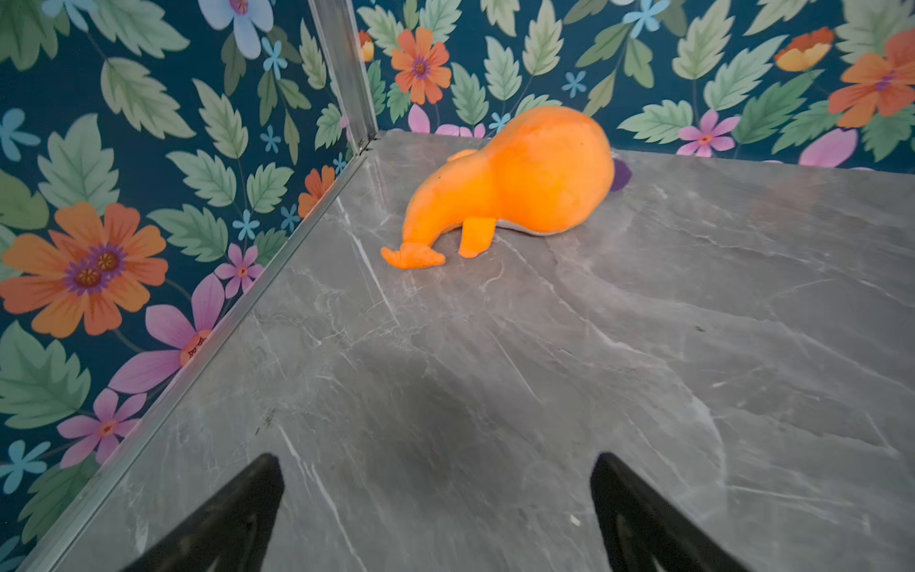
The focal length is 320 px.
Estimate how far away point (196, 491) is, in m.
0.213
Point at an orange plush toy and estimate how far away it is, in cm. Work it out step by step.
Position in the image: (520, 182)
Opposite edges: (392, 265), (605, 134)
Apparent size = sqrt((605 - 392)^2 + (265 - 134)^2) = 250 px
Actual size ≈ 21.7 cm
Distance = focal length * actual size / apparent size = 320 * 21.7 / 250 = 27.8 cm
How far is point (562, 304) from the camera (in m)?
0.278
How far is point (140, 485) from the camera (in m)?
0.218
